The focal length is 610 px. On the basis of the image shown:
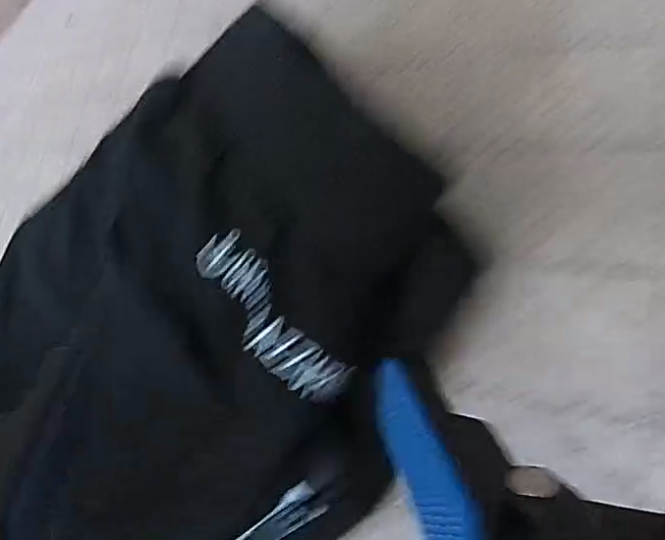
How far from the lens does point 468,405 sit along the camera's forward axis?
16.6 centimetres

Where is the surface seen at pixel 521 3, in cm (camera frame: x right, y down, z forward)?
(7.0, -9.1, 19.3)

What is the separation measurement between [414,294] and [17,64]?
17.58 inches

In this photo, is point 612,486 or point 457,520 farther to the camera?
point 612,486

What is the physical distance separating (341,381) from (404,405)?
0.201 feet

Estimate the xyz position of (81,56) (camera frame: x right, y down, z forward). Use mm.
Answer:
(-173, -148, 377)

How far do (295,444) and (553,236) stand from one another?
0.093 m

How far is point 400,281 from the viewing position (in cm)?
17.2

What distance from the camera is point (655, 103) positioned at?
0.157m

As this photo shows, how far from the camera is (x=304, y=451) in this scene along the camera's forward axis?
6.61 inches

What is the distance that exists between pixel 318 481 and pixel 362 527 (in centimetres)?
2.1

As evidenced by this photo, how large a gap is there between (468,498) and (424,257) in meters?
0.100

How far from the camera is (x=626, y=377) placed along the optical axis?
144 millimetres

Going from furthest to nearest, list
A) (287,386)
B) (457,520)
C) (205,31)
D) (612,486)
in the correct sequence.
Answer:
(205,31) → (287,386) → (612,486) → (457,520)

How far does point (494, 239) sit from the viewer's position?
177 mm

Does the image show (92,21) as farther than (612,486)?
Yes

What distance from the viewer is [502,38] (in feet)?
0.636

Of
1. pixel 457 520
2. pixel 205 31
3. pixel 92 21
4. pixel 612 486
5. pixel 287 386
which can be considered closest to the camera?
pixel 457 520

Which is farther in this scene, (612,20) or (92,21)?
(92,21)

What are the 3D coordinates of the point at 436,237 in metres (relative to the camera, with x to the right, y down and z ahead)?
(0.030, -0.009, 0.174)

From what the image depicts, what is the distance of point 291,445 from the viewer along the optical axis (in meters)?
0.165

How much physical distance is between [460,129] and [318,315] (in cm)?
7.9

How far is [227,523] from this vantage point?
172 mm
